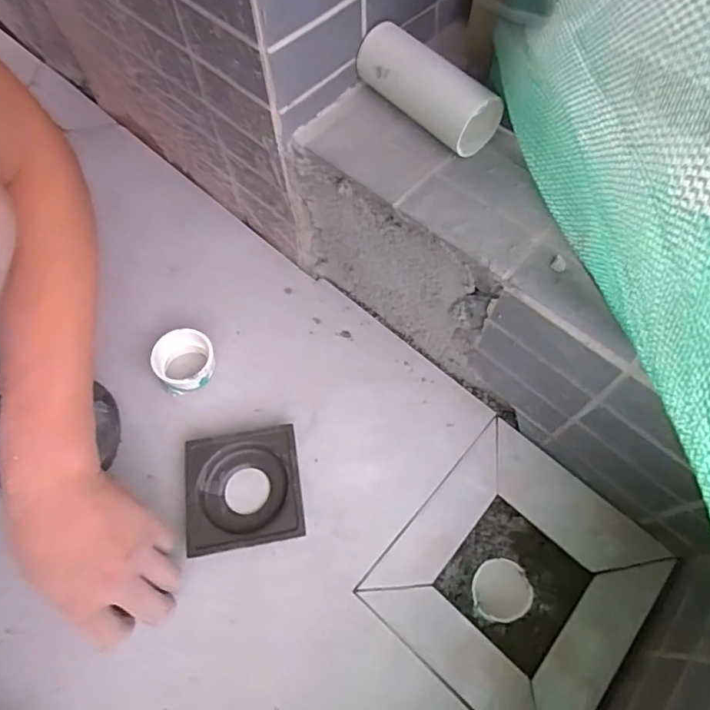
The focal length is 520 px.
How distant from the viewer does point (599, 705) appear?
41.3 centimetres

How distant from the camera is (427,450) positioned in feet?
1.645

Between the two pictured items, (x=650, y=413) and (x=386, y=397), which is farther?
(x=386, y=397)

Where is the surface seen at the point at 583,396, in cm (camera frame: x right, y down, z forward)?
(17.2, 3.1, 38.5)

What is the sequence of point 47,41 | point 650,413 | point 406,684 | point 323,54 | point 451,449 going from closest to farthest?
1. point 650,413
2. point 323,54
3. point 406,684
4. point 451,449
5. point 47,41

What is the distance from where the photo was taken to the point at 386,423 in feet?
1.683

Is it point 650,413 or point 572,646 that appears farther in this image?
point 572,646

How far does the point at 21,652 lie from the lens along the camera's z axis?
440 mm

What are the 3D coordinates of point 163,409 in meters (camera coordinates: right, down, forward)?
(-0.189, 0.052, 0.521)

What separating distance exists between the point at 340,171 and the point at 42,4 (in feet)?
1.524

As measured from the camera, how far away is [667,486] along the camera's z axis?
0.392m

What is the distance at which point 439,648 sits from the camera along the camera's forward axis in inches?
17.12

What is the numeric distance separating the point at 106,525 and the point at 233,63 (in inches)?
13.63

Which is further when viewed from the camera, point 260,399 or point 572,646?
point 260,399

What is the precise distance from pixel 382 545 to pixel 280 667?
0.121 meters

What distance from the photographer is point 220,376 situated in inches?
20.98

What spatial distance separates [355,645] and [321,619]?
0.033 m

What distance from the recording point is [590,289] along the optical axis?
1.159ft

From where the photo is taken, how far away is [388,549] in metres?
0.463

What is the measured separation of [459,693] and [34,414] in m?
0.379

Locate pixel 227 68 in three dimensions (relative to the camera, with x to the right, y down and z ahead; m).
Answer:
(-0.099, -0.222, 0.388)

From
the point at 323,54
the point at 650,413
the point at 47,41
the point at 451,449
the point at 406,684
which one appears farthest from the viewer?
the point at 47,41
